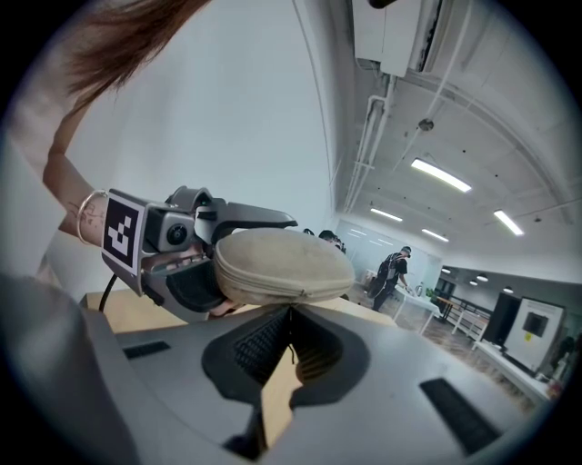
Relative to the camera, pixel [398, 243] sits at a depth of 170 in.
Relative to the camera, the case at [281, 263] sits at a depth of 4 in.
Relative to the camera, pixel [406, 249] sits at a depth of 88 in.
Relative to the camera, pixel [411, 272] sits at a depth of 161 in.
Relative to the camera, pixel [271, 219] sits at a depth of 5 in.
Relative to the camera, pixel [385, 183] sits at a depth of 148 in.
